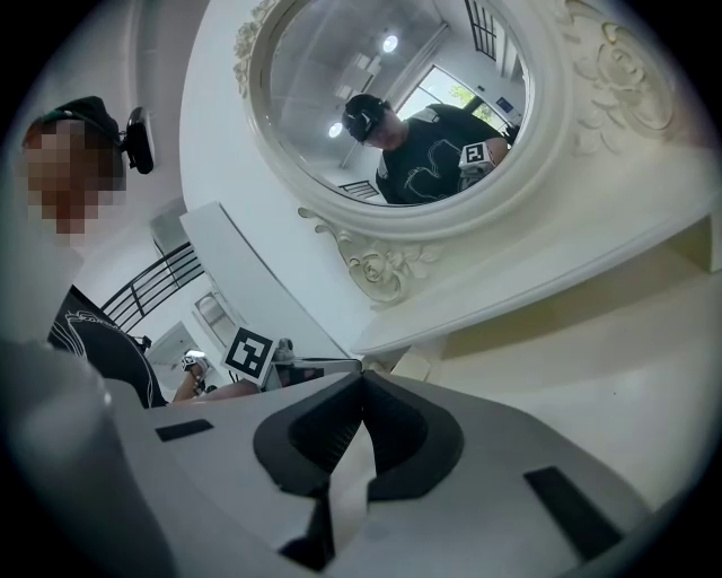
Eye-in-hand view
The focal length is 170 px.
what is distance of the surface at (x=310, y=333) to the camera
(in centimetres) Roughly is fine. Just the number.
82
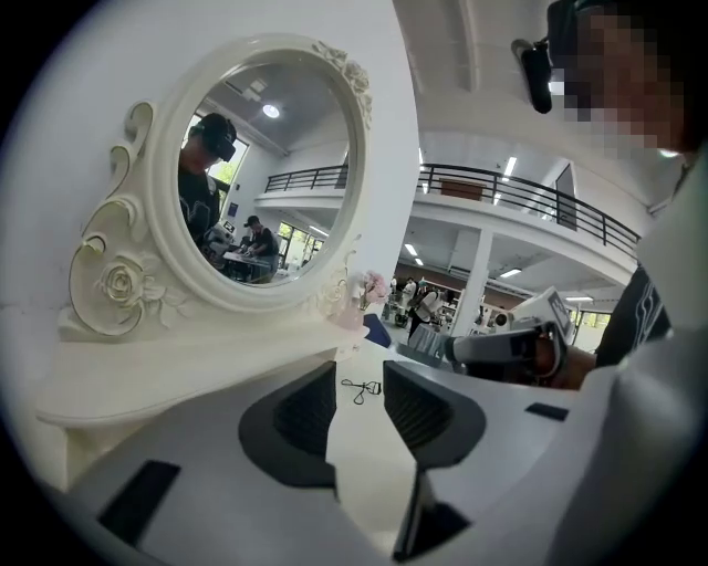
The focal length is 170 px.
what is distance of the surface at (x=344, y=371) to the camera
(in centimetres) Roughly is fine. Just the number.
44
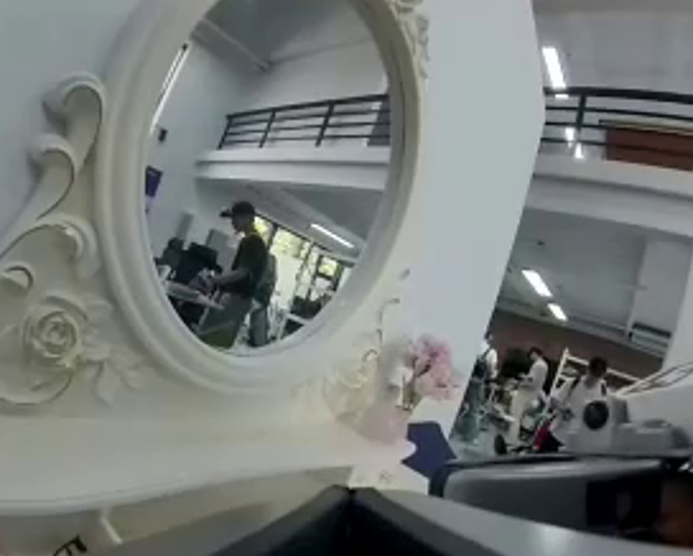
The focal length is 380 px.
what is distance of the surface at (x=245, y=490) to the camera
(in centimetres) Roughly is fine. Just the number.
50
